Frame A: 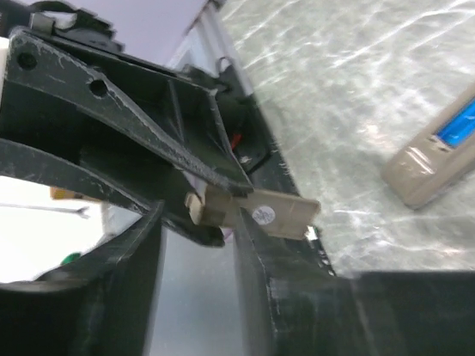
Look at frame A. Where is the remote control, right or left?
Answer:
right
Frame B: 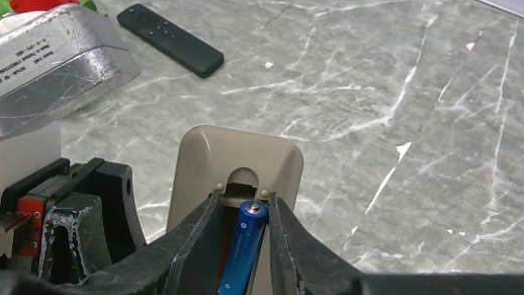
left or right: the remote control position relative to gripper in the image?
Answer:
left
